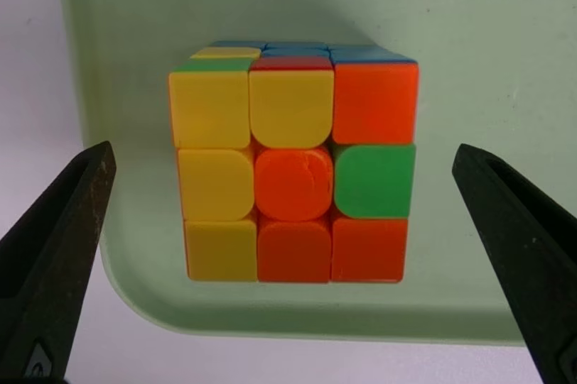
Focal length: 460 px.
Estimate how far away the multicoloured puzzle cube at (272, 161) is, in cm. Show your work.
True size ≈ 5.5 cm
Endpoints: (176, 161), (414, 163)
Size in the image = √((414 − 176)² + (163 − 161)²) = 238 px
Depth = focal length × true size ÷ size in the image = 460 × 5.5 ÷ 238 = 10.6 cm
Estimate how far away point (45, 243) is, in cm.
8.7
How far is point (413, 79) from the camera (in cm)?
9.9
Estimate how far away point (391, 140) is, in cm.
10.4
